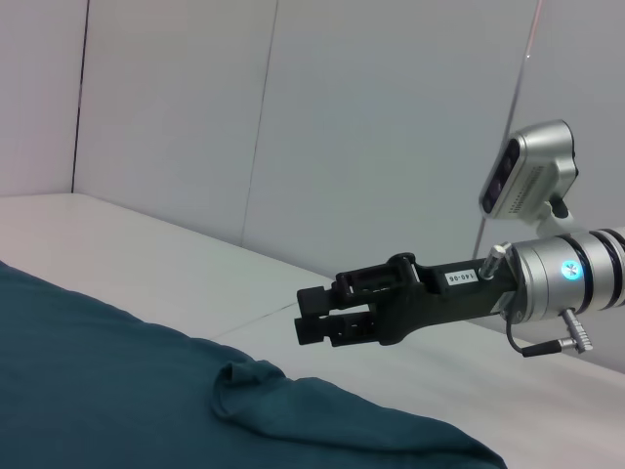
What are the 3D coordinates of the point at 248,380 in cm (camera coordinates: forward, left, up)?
(51.5, 5.0, -12.3)

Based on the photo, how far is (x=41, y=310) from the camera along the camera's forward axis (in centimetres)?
61.3

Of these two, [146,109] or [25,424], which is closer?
[25,424]

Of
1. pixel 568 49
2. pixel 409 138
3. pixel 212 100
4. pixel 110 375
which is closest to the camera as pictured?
pixel 110 375

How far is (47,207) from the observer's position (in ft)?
3.345

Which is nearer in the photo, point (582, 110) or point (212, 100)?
point (582, 110)

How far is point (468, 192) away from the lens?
0.821 meters

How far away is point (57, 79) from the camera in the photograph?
1075 millimetres

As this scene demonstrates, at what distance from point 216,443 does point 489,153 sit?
542 mm

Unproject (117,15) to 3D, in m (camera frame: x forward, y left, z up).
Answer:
(1.063, 0.333, 0.396)

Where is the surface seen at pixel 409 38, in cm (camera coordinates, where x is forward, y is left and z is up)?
(82.5, -14.3, 27.6)

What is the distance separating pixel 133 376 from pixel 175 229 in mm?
545

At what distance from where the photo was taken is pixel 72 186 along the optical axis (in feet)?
3.805

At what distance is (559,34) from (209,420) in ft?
2.005

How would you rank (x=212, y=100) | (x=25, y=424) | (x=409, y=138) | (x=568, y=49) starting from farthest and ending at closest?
(x=212, y=100) → (x=409, y=138) → (x=568, y=49) → (x=25, y=424)

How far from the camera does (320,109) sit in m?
0.907

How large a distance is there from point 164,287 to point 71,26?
1.950 ft

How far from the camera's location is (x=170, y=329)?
61.1 centimetres

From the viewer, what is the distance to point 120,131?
43.20 inches

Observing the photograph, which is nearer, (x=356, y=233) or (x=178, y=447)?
(x=178, y=447)

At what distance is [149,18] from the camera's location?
1.033m

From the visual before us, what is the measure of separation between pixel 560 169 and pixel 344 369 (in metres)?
0.283

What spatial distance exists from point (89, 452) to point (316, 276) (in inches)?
21.43
